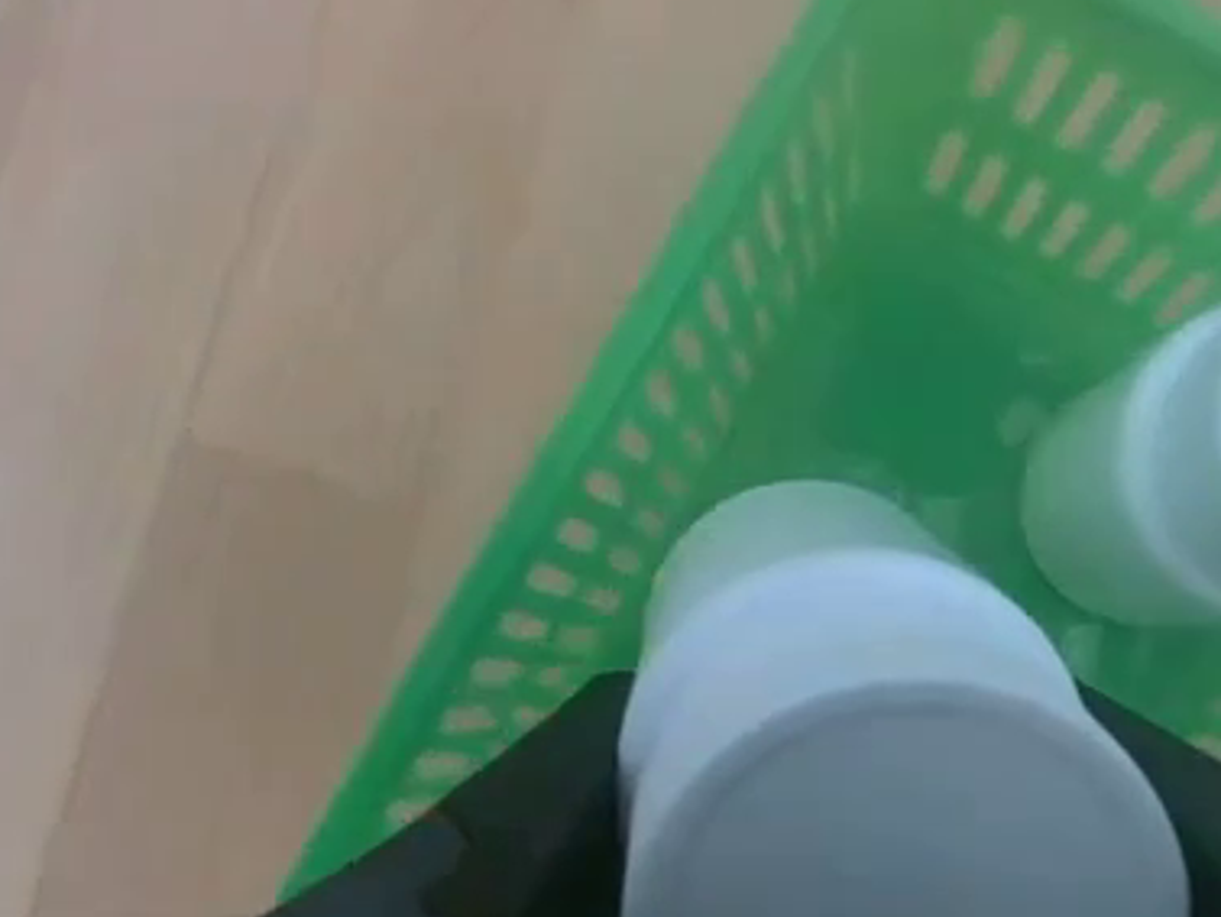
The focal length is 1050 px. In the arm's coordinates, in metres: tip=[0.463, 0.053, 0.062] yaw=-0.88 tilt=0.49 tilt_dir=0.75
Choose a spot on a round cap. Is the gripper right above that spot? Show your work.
Round cap: at (905, 912)
Going straight down, the gripper lands at: (815, 752)
Offset right in the picture ≈ 0.004 m
Offset up in the picture ≈ -0.010 m
Picture right, in the arm's axes = (cos(yaw), sin(yaw)) = (cos(-0.88), sin(-0.88)) = (0.637, -0.771)
Picture up, in the arm's axes = (-sin(yaw), cos(yaw)) = (0.771, 0.637)
Move = offset right * picture right + offset up * picture up = 0.004 * (0.637, -0.771) + (-0.010) * (0.771, 0.637) = (-0.005, -0.009) m
Target = tip + move = (0.463, 0.053) + (-0.005, -0.009) = (0.458, 0.044) m
Length of the move = sqrt((-0.005)^2 + (-0.009)^2) = 0.010 m
Lined up (within 0.02 m)? 0.010 < 0.02, so yes
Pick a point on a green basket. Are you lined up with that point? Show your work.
Green basket: at (1028, 170)
Going straight down, the gripper lands at: (815, 752)
Offset right in the picture ≈ 0.034 m
Offset up in the picture ≈ 0.083 m
Picture right, in the arm's axes = (cos(yaw), sin(yaw)) = (cos(-0.88), sin(-0.88)) = (0.637, -0.771)
Picture up, in the arm's axes = (-sin(yaw), cos(yaw)) = (0.771, 0.637)
Move = offset right * picture right + offset up * picture up = 0.034 * (0.637, -0.771) + 0.083 * (0.771, 0.637) = (0.086, 0.027) m
Target = tip + move = (0.463, 0.053) + (0.086, 0.027) = (0.549, 0.080) m
Length of the move = sqrt(0.086^2 + 0.027^2) = 0.090 m
Lined up (within 0.02 m)? 0.090 >= 0.02, so no
